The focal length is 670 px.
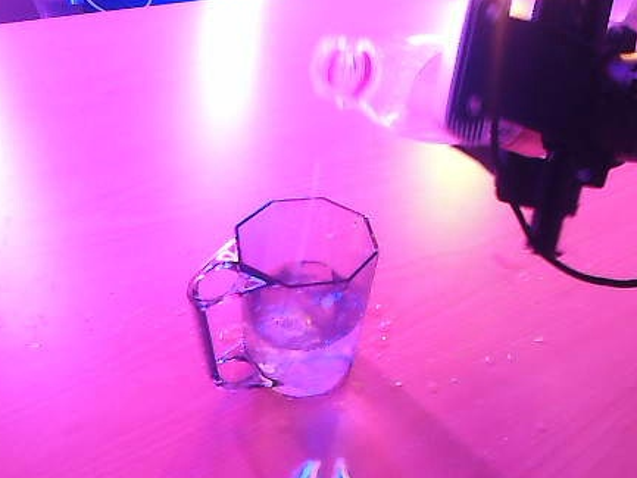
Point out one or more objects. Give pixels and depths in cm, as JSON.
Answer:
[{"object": "mug", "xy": [292, 311], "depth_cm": 36.8}]

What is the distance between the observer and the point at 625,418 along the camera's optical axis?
0.411 meters

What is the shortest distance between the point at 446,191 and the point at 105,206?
0.292 m

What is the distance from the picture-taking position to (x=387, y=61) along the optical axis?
35.1 centimetres

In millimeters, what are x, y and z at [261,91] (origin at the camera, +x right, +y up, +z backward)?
(-62, 161, -738)

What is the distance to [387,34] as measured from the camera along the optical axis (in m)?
0.888

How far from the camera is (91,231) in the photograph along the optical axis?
21.30 inches

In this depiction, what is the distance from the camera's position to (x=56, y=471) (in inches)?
14.99

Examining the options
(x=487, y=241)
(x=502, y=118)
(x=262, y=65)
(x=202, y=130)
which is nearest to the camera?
(x=502, y=118)

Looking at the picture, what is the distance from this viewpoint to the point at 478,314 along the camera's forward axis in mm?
480

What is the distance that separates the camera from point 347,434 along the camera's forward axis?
400 millimetres

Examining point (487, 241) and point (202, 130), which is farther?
point (202, 130)

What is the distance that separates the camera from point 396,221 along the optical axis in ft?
1.851

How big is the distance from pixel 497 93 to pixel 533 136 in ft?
0.156

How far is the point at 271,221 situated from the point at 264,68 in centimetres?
42.6

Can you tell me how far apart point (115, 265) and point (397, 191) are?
24.4 cm

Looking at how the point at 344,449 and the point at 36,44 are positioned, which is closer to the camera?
the point at 344,449

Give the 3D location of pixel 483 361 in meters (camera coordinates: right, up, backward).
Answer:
(0.111, -0.083, -0.446)
